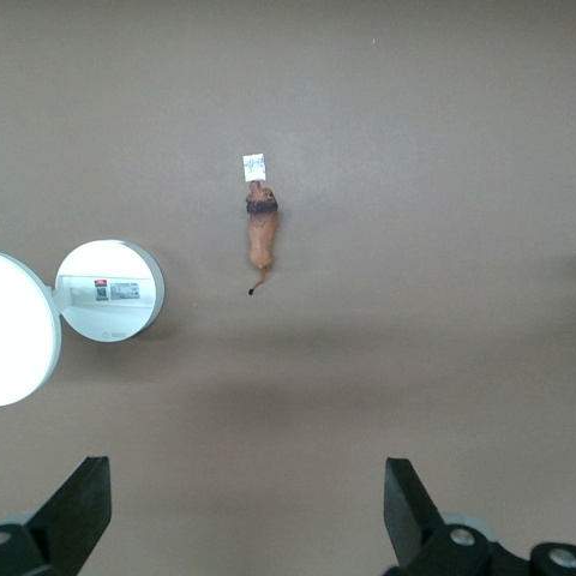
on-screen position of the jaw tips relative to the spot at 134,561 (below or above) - Above.
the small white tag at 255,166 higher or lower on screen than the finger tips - Higher.
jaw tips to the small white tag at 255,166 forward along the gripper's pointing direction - 39 centimetres.
